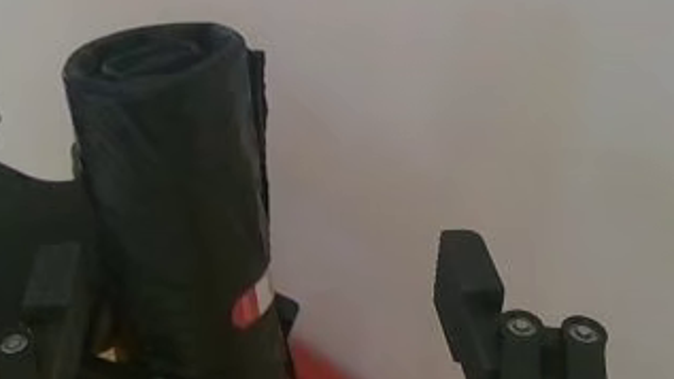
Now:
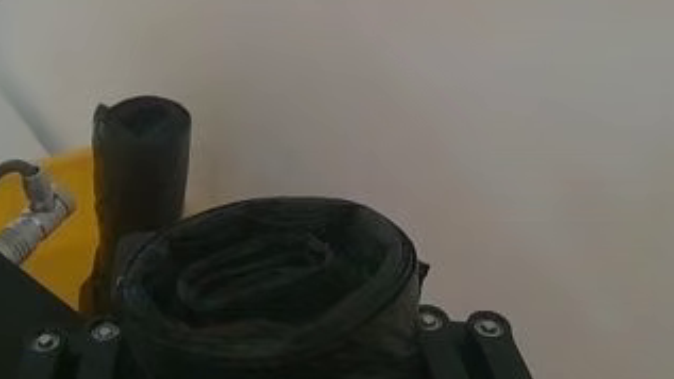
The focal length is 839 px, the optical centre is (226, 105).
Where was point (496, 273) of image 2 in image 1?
[413, 215]
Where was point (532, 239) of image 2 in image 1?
[434, 180]
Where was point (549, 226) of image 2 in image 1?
[444, 166]
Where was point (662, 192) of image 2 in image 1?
[515, 118]
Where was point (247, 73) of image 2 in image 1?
hidden
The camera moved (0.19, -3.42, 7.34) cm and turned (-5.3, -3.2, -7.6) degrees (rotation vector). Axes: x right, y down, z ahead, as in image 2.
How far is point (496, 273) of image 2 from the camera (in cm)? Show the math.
Match in image 1: (413, 215)
Lens distortion: small
Corrected for the turn = (413, 215) rotated by (5.3, 3.2, 7.6) degrees = (450, 165)
Shift in y = 165 − 273 = -108 px
Pixels from centre = 165 − 105 = 60 px
Depth = (focal length × move down − pixels from centre × move ahead) / shift = (839 × (-3.42) − 60 × 7.34) / (-108) = (-2869.38 − 440.4) / (-108) = -3309.78 / (-108) = 30.6 cm
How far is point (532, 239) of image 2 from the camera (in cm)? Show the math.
Match in image 1: (434, 180)
Lens distortion: small
Corrected for the turn = (434, 180) rotated by (5.3, 3.2, 7.6) degrees = (476, 133)
Shift in y = 133 − 239 = -106 px
Pixels from centre = 133 − 105 = 28 px
Depth = (focal length × move down − pixels from centre × move ahead) / shift = (839 × (-3.42) − 28 × 7.34) / (-106) = (-2869.38 − 205.52) / (-106) = -3074.9 / (-106) = 29.0 cm
